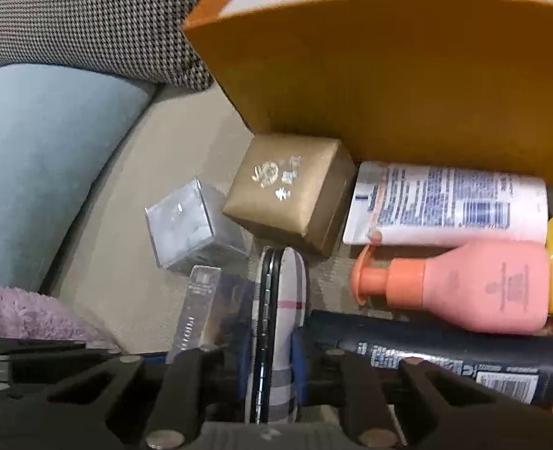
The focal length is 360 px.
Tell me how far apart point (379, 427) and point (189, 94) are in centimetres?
29.3

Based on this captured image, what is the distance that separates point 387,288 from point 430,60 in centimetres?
10.1

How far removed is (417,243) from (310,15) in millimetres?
114

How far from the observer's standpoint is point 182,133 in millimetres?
269

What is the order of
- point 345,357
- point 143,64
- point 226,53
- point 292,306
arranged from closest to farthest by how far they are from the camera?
1. point 345,357
2. point 292,306
3. point 226,53
4. point 143,64

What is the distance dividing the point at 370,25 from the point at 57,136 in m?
0.266

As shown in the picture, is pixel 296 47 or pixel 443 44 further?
pixel 296 47

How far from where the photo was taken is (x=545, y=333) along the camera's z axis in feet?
0.426

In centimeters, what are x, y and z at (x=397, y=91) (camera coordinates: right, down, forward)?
(4.8, -5.4, 13.4)

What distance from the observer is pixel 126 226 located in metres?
0.250

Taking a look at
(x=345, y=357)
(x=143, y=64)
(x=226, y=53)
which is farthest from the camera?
(x=143, y=64)

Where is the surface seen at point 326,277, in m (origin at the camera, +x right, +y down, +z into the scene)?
(0.027, 0.028, 0.191)

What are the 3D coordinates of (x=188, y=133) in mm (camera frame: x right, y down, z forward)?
(-67, -70, 266)

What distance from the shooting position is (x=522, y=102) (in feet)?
0.353

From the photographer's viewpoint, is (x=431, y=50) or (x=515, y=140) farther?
(x=515, y=140)

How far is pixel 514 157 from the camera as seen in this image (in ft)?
0.454

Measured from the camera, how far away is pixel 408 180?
18.0 cm

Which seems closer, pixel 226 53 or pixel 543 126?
pixel 543 126

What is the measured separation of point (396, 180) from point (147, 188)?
175 millimetres

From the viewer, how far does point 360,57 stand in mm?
124

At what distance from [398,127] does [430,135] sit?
16 millimetres

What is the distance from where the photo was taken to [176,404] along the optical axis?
63 mm

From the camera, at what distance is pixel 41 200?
0.816 ft
